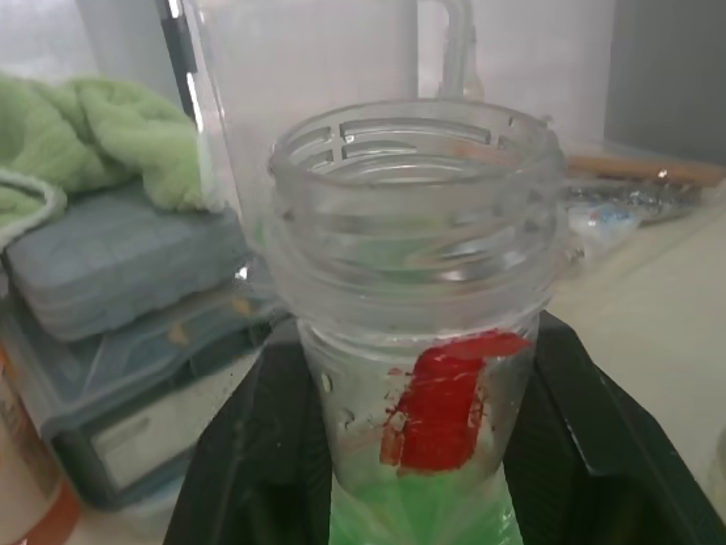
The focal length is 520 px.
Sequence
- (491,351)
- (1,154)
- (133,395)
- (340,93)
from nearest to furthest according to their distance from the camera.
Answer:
(491,351) → (133,395) → (1,154) → (340,93)

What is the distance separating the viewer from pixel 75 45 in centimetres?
57.9

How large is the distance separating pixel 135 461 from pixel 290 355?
8.68 inches

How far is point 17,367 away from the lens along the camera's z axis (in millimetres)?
258

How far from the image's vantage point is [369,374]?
63 mm

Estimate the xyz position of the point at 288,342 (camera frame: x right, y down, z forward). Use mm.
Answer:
(-11, 10, 74)

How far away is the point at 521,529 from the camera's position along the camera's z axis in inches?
2.78

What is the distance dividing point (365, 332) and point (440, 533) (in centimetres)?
3.7

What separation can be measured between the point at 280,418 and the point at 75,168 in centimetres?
30.4

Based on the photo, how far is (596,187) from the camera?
1.883ft

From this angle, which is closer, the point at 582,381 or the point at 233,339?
the point at 582,381

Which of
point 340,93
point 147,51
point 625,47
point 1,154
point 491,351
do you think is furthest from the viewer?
point 625,47

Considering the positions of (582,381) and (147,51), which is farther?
(147,51)

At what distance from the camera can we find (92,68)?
596 millimetres

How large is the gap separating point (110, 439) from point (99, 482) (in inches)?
0.90

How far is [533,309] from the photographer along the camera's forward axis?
0.063 m

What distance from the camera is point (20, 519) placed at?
0.244 meters

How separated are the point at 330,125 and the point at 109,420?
8.50 inches

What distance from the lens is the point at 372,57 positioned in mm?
376

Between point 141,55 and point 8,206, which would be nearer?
point 8,206

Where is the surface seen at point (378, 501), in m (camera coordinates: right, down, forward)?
(0.002, 0.032, 0.073)

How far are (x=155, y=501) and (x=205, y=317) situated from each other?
3.78 inches

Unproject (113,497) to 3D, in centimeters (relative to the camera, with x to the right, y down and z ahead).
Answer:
(-12.1, 10.9, 24.6)
